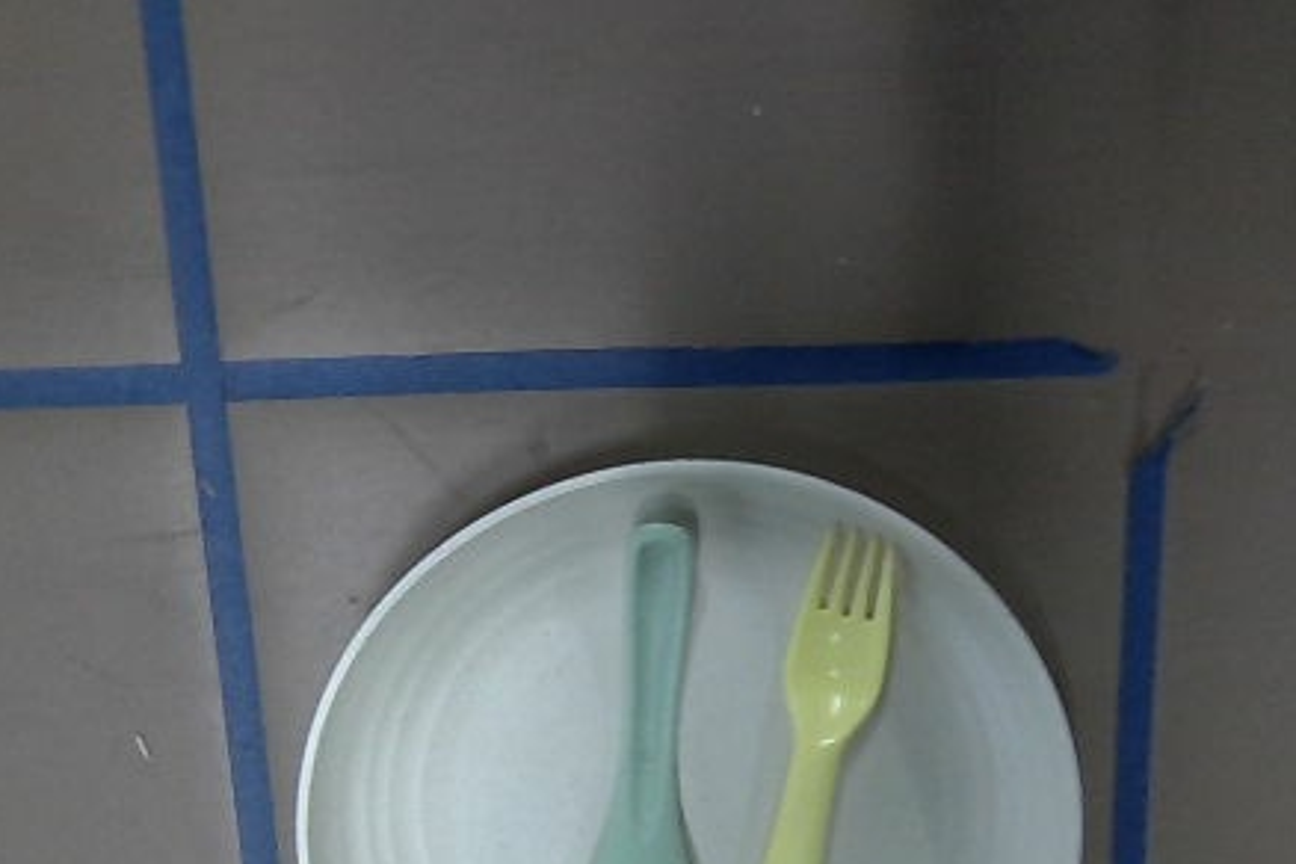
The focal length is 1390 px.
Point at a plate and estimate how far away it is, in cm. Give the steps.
Position in the image: (460, 753)
Edge pixels: (300, 828), (1078, 828)
Span in the image = 1078 - 300 = 778 px
Real span ~ 20.7 cm
Depth = focal length * real span / span in the image = 1390 * 20.7 / 778 = 37.0 cm
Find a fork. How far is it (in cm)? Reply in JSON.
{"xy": [832, 664], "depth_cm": 35.7}
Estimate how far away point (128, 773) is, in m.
0.37
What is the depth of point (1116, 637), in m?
0.37
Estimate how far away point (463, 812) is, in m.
0.38
